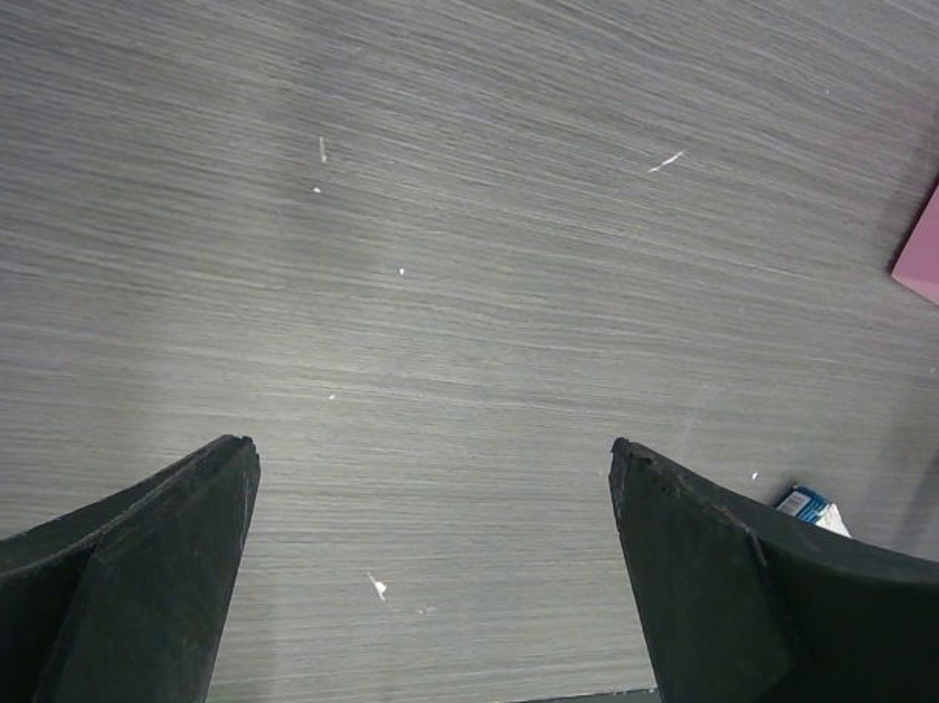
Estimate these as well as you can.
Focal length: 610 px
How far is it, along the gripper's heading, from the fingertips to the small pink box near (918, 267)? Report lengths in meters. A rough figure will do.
0.22

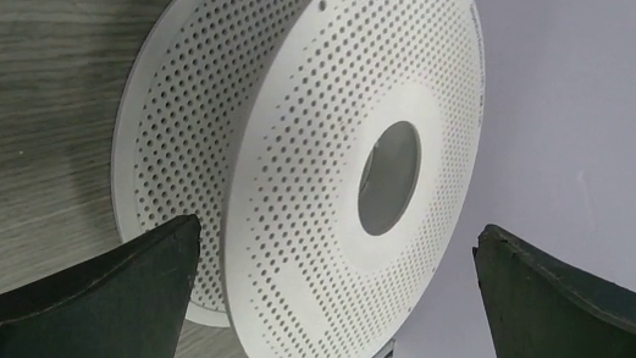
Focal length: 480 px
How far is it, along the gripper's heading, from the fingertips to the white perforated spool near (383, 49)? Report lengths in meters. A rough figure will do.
0.07

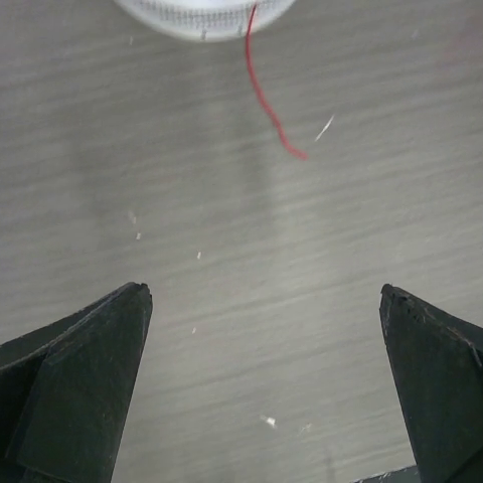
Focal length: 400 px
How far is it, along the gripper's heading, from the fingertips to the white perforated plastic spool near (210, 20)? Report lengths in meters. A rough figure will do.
0.26

